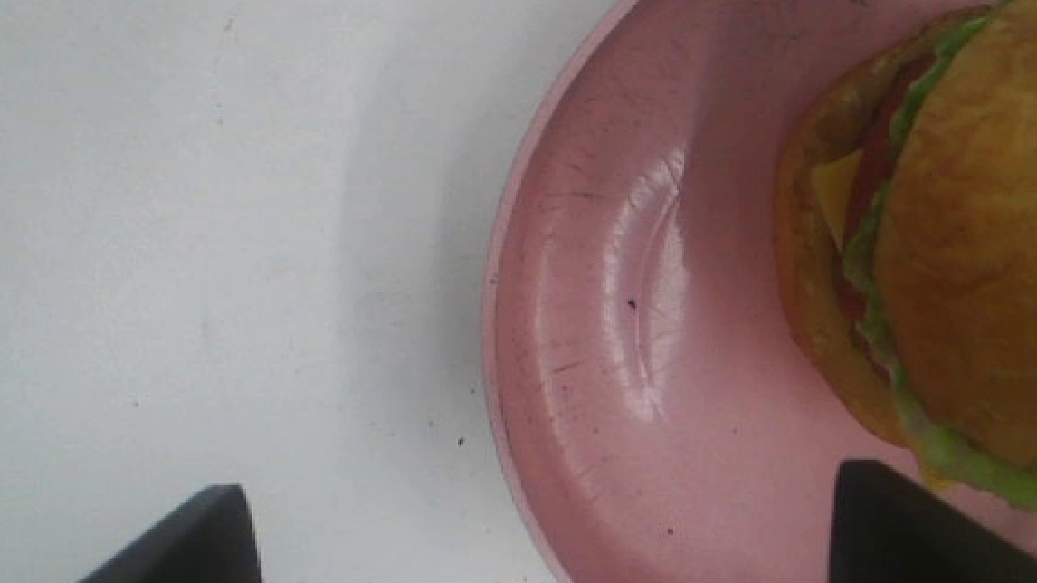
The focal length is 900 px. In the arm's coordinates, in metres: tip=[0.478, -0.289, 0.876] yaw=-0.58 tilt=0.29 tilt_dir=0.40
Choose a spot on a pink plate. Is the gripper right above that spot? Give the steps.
Pink plate: at (654, 355)
Where the gripper would land: (447, 371)
Error right in the picture: about 0.054 m
Error up in the picture: about 0.004 m
Picture right, in the arm's axes = (cos(yaw), sin(yaw)) = (cos(-0.58), sin(-0.58)) = (0.836, -0.548)
Picture up, in the arm's axes = (-sin(yaw), cos(yaw)) = (0.548, 0.836)
Move = error right * picture right + error up * picture up = 0.054 * (0.836, -0.548) + 0.004 * (0.548, 0.836) = (0.047, -0.026) m
Goal = tip + move = (0.478, -0.289) + (0.047, -0.026) = (0.525, -0.315) m
Distance to move = sqrt(0.047^2 + (-0.026)^2) = 0.054 m
Lined up (within 0.02 m)? 0.054 >= 0.02, so no
